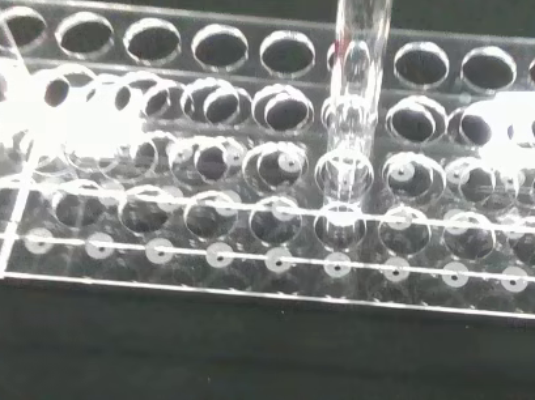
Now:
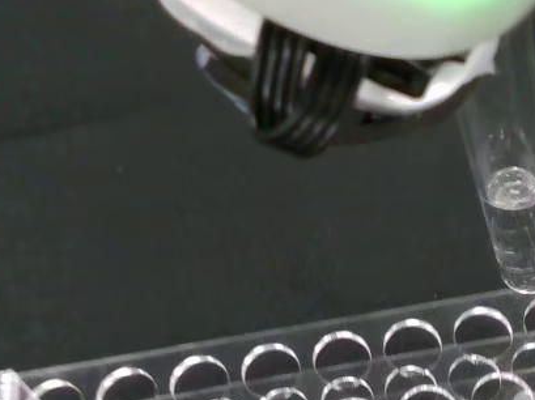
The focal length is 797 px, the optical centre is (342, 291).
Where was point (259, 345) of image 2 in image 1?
[215, 24]
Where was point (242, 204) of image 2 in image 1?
out of view
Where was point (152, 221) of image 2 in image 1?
out of view
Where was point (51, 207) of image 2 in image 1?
out of view
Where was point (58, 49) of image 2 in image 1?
out of view
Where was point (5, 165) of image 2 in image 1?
out of view
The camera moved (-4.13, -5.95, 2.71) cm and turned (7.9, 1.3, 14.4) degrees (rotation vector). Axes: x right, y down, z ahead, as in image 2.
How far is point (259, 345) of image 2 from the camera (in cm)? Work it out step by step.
Match in image 1: (215, 24)
Lens distortion: small
With the camera's turn undone = (215, 24) rotated by (-7.9, -1.3, -14.4) degrees = (154, 180)
Parallax in y = 180 - 345 = -165 px
Pixels from centre = 180 - 291 = -111 px
Depth = (focal length * move down - pixels from centre * move ahead) / parallax = (797 * (-5.95) - (-111) * 2.71) / (-165) = (-4742.15 - (-300.81)) / (-165) = -4441.34 / (-165) = 26.9 cm
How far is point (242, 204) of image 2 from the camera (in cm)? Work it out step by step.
Match in image 1: out of view, so can't triangulate
Depth by eye ≈ 39.3 cm
